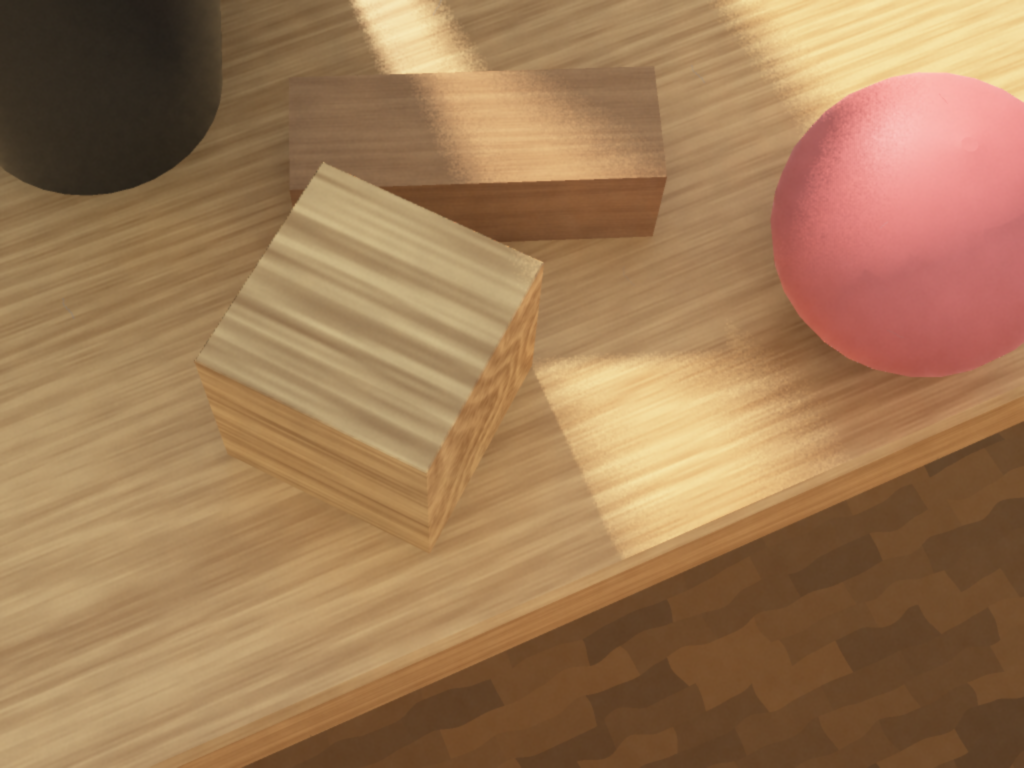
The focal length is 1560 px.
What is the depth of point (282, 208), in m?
0.380
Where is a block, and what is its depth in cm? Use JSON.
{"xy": [494, 146], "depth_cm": 35.6}
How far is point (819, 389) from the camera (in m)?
0.366
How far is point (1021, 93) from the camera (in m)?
0.401
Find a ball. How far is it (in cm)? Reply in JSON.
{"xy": [908, 225], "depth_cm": 31.5}
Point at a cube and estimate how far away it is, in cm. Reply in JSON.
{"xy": [373, 354], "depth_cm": 30.9}
